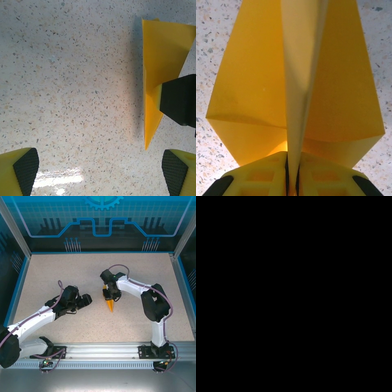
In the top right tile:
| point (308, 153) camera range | 85 millimeters |
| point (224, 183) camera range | 56 millimeters |
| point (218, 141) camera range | 134 millimeters |
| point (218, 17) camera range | 104 millimeters |
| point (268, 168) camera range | 69 millimeters |
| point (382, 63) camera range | 104 millimeters |
